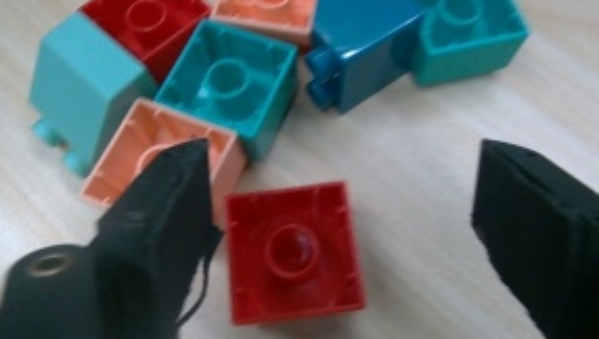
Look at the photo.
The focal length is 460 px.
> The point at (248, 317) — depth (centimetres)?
About 11.1 cm.
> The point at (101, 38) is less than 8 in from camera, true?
Yes.
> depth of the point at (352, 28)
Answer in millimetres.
About 126 mm.
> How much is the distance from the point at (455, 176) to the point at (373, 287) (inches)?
About 1.7 in.
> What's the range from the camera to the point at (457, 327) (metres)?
About 0.128 m.
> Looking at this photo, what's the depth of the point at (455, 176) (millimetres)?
About 143 mm.
